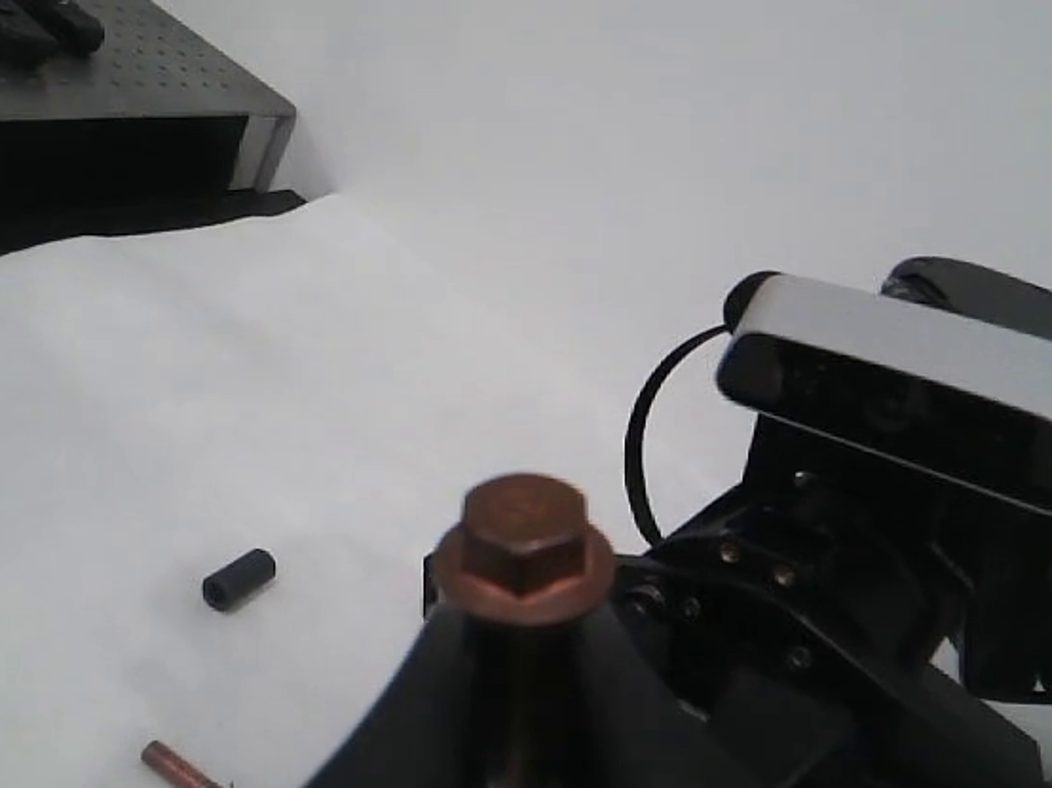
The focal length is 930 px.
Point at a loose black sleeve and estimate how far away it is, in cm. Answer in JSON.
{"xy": [238, 580], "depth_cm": 43.9}
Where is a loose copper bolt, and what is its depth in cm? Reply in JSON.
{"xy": [200, 787], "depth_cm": 35.7}
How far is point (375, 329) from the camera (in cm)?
71.5
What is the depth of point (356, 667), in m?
0.45
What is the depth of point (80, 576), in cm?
41.4
